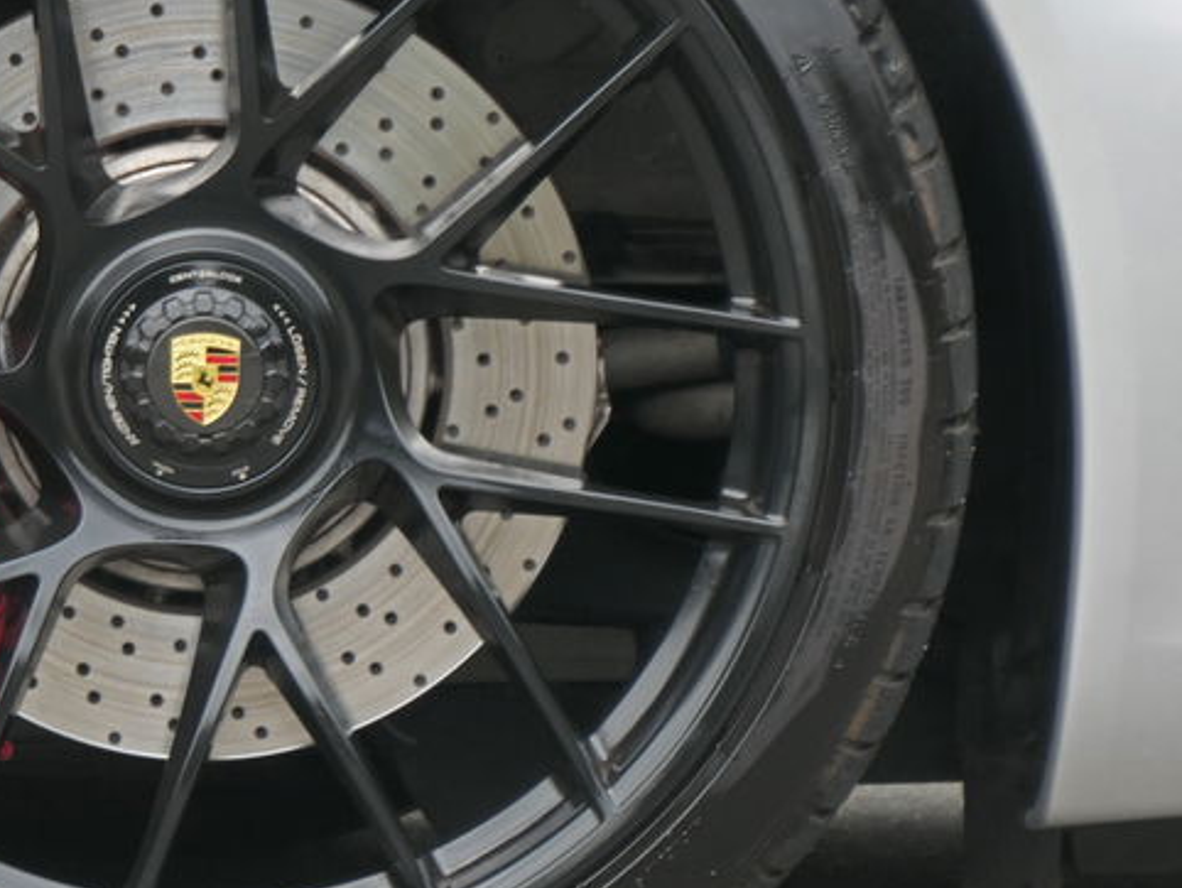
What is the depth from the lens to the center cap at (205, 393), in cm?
773.5
